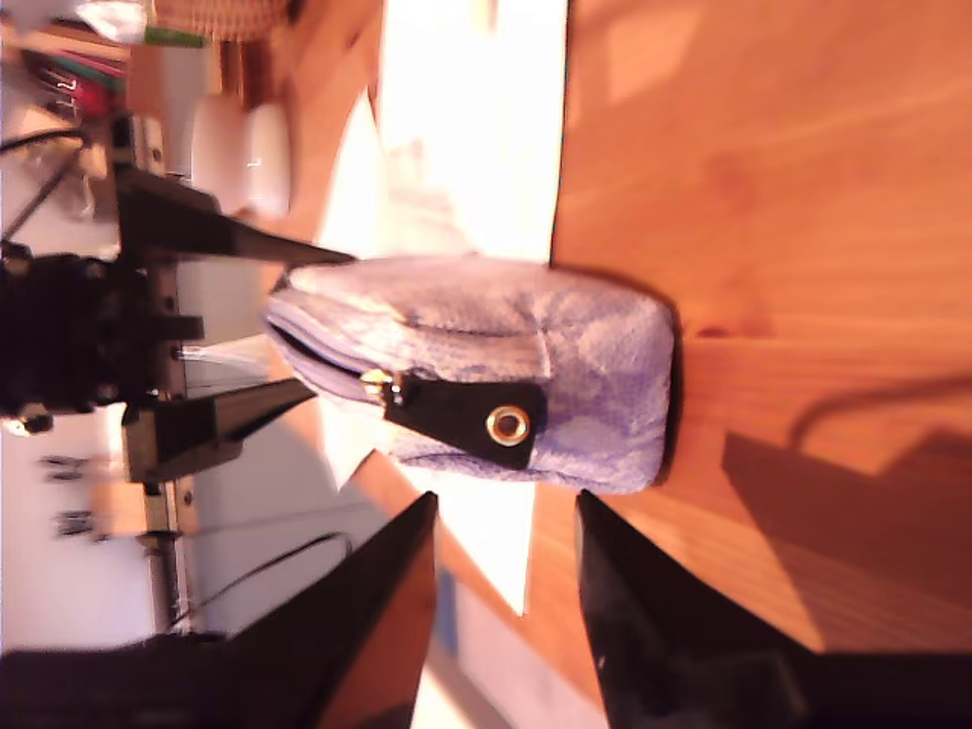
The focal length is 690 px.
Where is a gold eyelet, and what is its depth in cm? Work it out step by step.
Location: (495, 426)
Endpoints: (486, 426), (529, 426)
Span in the image = 529 - 486 = 43 px
Physical span ~ 1.0 cm
Distance = focal length * physical span / span in the image = 690 * 1.0 / 43 = 16.0 cm
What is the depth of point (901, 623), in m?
0.138
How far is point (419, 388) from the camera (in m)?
0.167
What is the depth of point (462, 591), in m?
0.366
